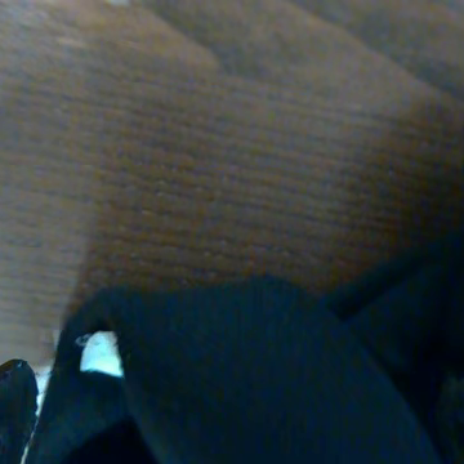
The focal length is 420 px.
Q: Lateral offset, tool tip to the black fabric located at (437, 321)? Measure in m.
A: Just about 0.057 m right.
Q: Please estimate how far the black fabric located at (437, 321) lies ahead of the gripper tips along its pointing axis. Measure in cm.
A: Looks like 1.9 cm.
